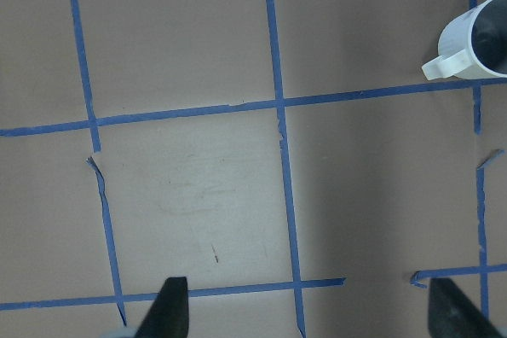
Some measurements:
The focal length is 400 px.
Prompt: In the wrist camera image, what side-to-side and up-down translation aligns the tool tip with the cup in millimeters? Roughly is fine.
Response: 250 mm right / 146 mm up.

Prompt: In this picture, how far from the camera is the cup in millimeters? Roughly is fine.
Response: Approx. 471 mm.

